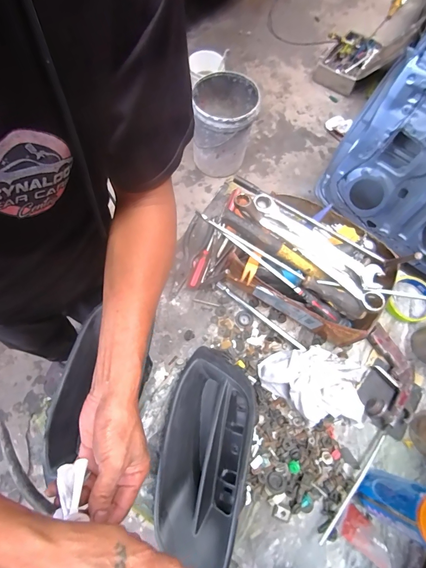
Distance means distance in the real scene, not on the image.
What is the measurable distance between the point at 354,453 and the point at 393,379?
0.467 feet

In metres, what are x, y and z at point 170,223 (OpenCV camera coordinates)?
(-0.054, -0.075, 0.385)

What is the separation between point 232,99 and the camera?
1.485 meters

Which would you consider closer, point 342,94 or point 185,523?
point 185,523

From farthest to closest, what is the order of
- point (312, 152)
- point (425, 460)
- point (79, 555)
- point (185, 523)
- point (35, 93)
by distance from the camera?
point (312, 152) > point (425, 460) > point (185, 523) > point (79, 555) > point (35, 93)

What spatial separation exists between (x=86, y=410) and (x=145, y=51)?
0.343 metres

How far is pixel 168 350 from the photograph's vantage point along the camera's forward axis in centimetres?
55.1

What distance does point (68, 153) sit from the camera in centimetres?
24.4

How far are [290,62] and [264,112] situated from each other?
1.289 ft

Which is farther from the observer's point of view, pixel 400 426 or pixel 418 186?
pixel 418 186

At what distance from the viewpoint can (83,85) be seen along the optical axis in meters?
0.215

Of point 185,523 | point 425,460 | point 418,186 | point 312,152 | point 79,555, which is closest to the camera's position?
point 79,555

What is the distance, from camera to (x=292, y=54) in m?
1.924

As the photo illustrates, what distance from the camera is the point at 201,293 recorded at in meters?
0.592

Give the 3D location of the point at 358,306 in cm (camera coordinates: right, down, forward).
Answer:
(22.6, 3.6, 50.2)

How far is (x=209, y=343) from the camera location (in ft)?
1.839

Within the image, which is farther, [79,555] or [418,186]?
[418,186]

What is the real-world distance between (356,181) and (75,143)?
4.417 ft

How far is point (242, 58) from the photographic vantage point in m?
1.957

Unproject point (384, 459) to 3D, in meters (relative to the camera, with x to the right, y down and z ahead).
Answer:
(0.273, 0.281, 0.510)

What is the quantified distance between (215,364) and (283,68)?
2037 mm

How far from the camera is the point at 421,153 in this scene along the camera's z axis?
120.4 centimetres
